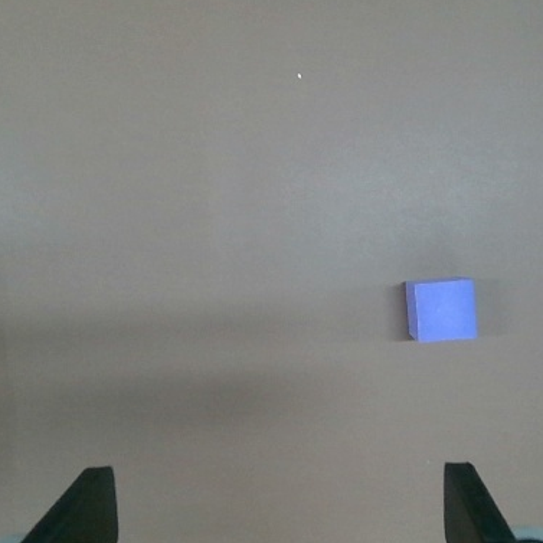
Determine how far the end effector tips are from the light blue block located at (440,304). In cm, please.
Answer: The separation between the fingertips and the light blue block located at (440,304) measures 42.3 centimetres.
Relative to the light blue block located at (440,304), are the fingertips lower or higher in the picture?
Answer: In the picture, the fingertips appear lower than the light blue block located at (440,304).
